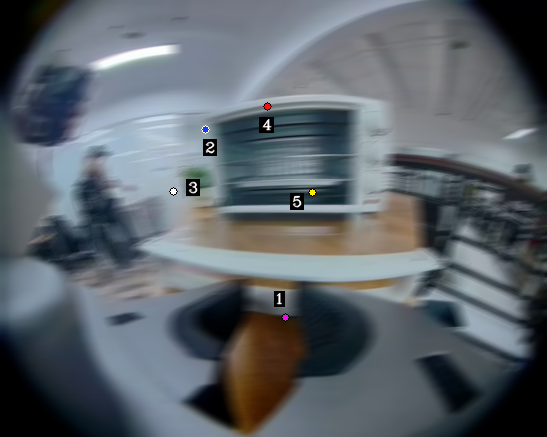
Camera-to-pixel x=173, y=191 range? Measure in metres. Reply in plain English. About 2.383 m.
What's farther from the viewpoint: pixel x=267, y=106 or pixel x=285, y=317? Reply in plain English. My answer is pixel x=267, y=106.
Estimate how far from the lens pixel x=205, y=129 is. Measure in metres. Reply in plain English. It's roughly 0.252 m from the lens.
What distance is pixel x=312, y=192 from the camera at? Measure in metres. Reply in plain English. Close to 0.305 m.
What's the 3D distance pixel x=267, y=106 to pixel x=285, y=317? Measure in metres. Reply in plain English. 0.352 m
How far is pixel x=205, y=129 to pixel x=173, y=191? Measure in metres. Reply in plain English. ~2.958 m
